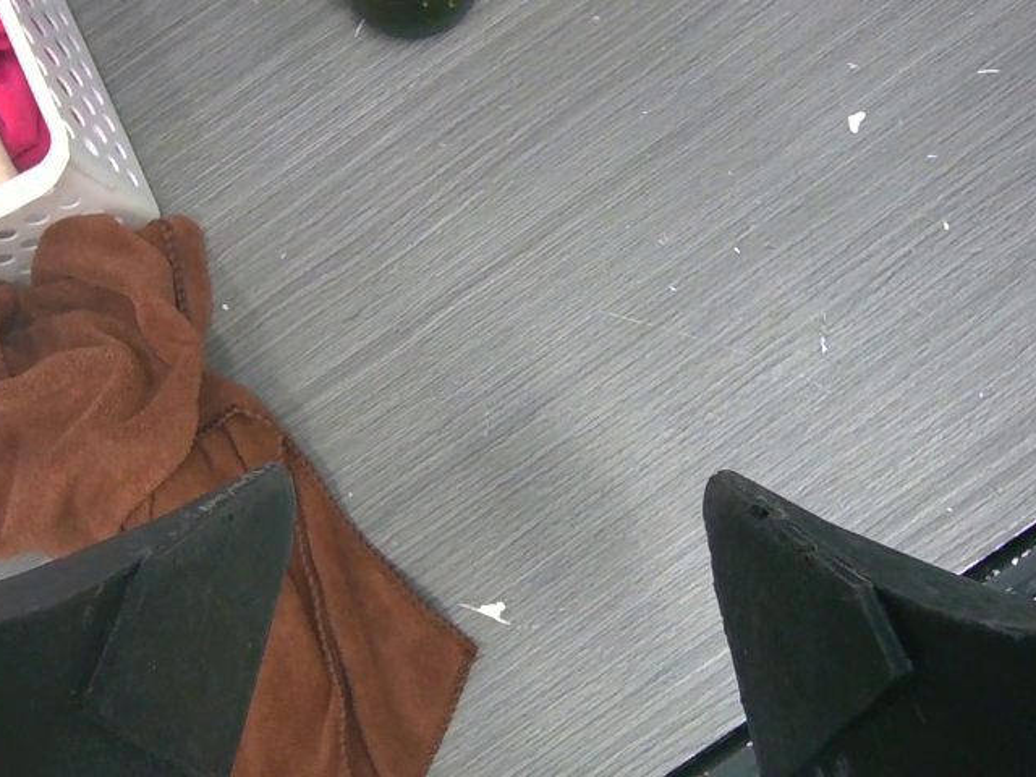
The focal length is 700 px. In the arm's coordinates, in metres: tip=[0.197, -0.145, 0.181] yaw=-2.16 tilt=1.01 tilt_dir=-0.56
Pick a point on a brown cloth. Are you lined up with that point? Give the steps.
Brown cloth: at (38, 416)
Going straight down, the gripper lands at: (523, 482)
Error right in the picture ≈ -0.183 m
Error up in the picture ≈ 0.025 m
Picture right, in the arm's axes = (cos(yaw), sin(yaw)) = (cos(-2.16), sin(-2.16)) = (-0.556, -0.831)
Picture up, in the arm's axes = (-sin(yaw), cos(yaw)) = (0.831, -0.556)
Move = error right · picture right + error up · picture up = -0.183 · (-0.556, -0.831) + 0.025 · (0.831, -0.556) = (0.123, 0.138) m
Goal = tip + move = (0.197, -0.145) + (0.123, 0.138) = (0.320, -0.007) m
Length of the move = √(0.123² + 0.138²) = 0.185 m
Lined up (within 0.02 m)? 0.185 ≥ 0.02, so no
